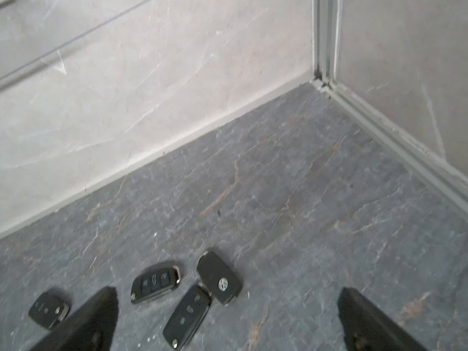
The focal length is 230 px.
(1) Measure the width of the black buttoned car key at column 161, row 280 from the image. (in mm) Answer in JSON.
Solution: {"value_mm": 36}
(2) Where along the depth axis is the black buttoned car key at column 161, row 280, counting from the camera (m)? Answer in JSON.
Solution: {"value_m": 0.303}
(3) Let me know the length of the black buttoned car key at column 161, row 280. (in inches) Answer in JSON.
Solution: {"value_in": 2.6}
